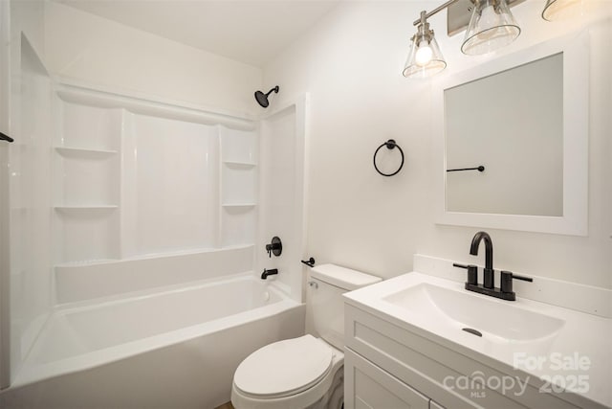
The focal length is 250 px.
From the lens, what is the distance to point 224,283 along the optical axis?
236 cm

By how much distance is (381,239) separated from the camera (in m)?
1.41

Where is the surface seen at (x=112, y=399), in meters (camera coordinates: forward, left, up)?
(1.25, 0.95, -0.96)

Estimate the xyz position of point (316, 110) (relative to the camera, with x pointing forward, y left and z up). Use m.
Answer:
(1.85, -0.08, 0.68)

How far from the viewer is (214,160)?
240 centimetres

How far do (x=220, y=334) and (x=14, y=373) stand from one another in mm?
873

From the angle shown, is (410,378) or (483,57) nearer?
(410,378)

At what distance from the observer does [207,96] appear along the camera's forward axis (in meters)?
2.29

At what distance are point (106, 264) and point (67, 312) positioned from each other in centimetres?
36

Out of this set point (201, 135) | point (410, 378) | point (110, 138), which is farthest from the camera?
point (201, 135)

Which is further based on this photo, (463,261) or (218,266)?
(218,266)

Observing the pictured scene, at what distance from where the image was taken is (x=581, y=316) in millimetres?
782

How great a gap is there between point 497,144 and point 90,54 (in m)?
2.58

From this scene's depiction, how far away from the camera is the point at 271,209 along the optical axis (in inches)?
96.6

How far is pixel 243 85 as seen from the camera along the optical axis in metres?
2.49

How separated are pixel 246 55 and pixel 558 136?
7.60 feet

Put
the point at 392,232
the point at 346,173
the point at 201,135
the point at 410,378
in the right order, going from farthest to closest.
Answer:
the point at 201,135
the point at 346,173
the point at 392,232
the point at 410,378

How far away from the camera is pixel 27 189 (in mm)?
1350

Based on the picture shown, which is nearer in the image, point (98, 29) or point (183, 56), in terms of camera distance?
point (98, 29)

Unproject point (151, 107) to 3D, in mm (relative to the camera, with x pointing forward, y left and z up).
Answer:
(2029, 1229, 769)

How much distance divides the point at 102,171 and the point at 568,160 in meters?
2.65

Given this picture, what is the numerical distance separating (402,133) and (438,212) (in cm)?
44

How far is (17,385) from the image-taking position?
3.56 feet
